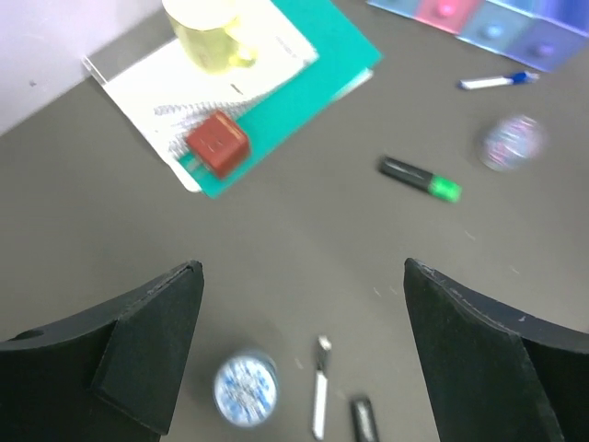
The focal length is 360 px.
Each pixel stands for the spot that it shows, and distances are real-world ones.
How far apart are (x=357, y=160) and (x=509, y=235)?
22.7cm

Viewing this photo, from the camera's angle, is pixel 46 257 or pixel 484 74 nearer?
pixel 46 257

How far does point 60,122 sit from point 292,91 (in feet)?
1.022

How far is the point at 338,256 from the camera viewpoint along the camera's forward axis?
459mm

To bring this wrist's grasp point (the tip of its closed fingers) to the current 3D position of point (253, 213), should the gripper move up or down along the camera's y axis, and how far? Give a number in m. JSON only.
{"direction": "up", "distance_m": 0.030}

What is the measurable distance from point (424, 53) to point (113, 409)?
1.900 feet

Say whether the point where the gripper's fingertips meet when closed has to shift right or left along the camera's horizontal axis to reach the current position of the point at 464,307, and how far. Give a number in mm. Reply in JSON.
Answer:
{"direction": "right", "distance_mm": 42}

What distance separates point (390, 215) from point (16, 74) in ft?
1.596

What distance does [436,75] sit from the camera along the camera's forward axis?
521 millimetres

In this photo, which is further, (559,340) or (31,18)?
(31,18)

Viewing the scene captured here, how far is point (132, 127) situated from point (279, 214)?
8.99 inches

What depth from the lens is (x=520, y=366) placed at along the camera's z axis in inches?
2.66

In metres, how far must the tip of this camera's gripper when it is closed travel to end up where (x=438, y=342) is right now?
0.060

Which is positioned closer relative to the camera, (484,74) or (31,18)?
(31,18)

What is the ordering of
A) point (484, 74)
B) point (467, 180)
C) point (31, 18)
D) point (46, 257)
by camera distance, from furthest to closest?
1. point (484, 74)
2. point (467, 180)
3. point (46, 257)
4. point (31, 18)

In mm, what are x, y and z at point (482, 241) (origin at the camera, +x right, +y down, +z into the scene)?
(243, 27, 474)

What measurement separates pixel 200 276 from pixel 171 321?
0.109 feet

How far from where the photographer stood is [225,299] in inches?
17.31

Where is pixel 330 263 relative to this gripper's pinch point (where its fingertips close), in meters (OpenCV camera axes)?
(0.039, 0.034, 0.307)

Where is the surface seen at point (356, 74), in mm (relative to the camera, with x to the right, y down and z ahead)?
(81, -209, 508)

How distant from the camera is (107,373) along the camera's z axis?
79mm

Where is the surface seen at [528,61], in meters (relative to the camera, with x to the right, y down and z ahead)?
(0.341, -0.238, 0.527)

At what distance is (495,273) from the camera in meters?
0.467

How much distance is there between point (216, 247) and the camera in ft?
1.482

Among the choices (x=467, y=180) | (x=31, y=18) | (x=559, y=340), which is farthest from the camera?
(x=467, y=180)

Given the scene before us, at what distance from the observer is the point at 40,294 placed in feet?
1.401

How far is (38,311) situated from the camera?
16.64 inches
